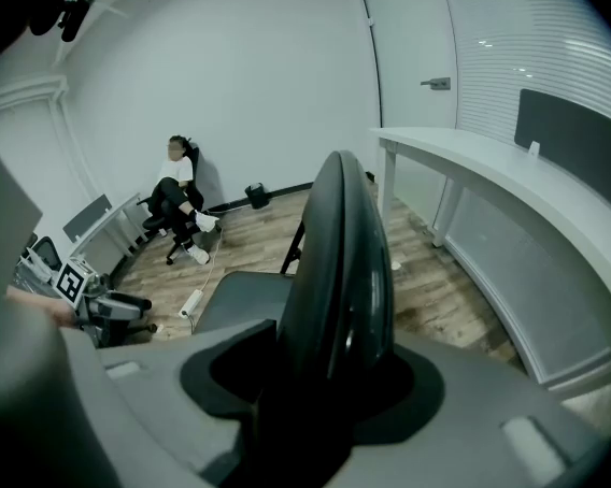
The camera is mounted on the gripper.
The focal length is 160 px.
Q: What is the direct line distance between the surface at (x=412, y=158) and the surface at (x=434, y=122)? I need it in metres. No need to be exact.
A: 0.81 metres
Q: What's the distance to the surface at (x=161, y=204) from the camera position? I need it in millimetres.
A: 1000 millimetres
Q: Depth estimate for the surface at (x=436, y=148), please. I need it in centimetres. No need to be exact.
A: 27 centimetres
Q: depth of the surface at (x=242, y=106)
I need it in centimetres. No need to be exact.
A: 130 centimetres
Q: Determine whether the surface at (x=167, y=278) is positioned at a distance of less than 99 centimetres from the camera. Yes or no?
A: no
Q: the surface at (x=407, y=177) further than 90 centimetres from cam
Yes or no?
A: yes
